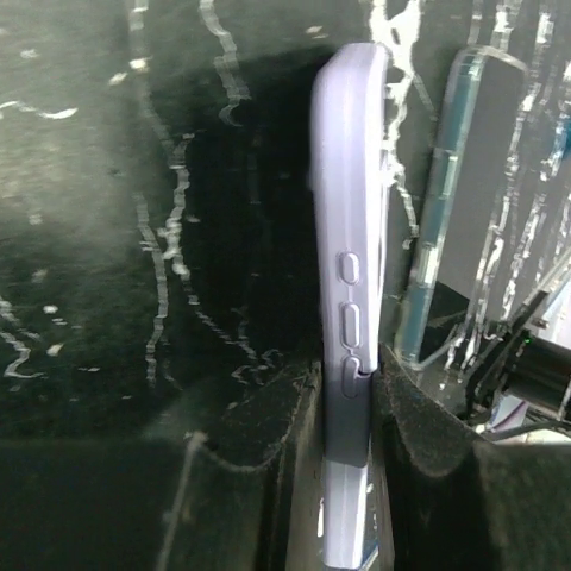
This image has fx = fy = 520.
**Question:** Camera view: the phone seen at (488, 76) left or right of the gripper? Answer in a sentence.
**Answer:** Relative to my fingers, the phone seen at (488, 76) is on my right.

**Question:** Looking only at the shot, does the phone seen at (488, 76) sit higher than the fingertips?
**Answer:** Yes.

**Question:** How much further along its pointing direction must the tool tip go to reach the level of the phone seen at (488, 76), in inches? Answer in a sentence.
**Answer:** Only counting the approach direction, the phone seen at (488, 76) is forward of the fingertip plane by 5.0 inches.

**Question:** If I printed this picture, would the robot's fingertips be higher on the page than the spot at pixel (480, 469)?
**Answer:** Yes.

